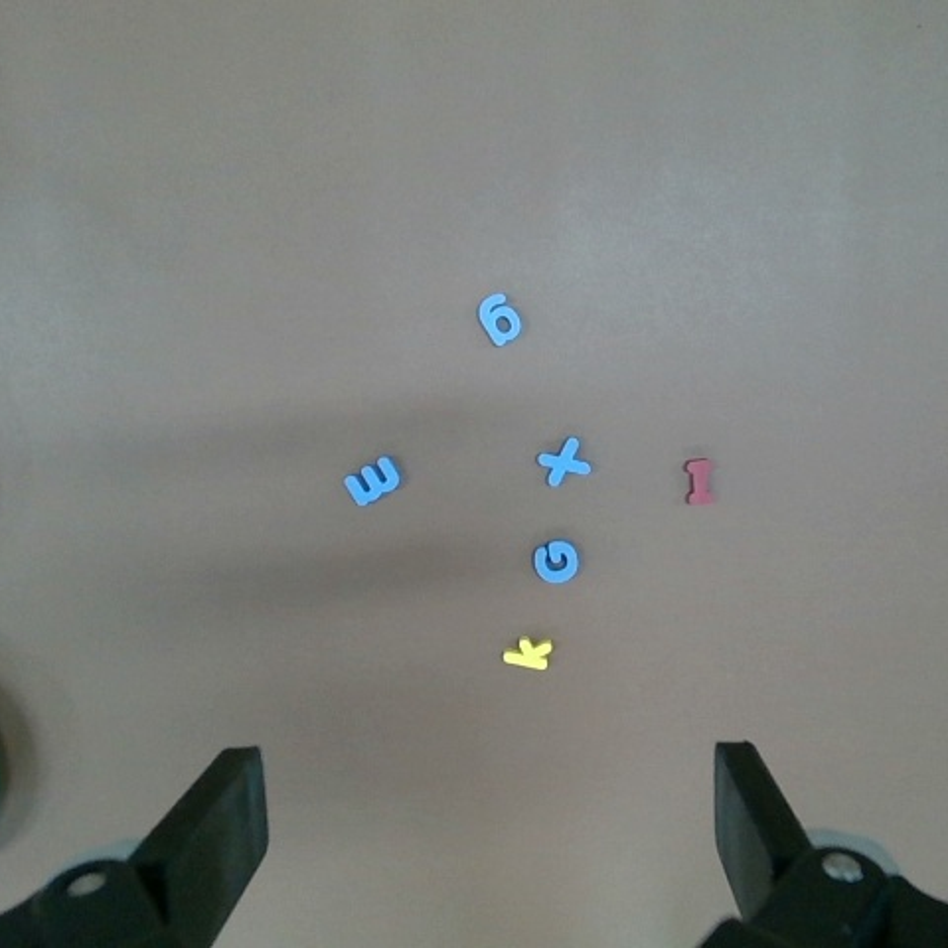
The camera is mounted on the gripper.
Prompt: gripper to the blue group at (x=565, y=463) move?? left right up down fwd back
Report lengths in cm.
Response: Right 3.2 cm, up 2.5 cm, forward 38.6 cm

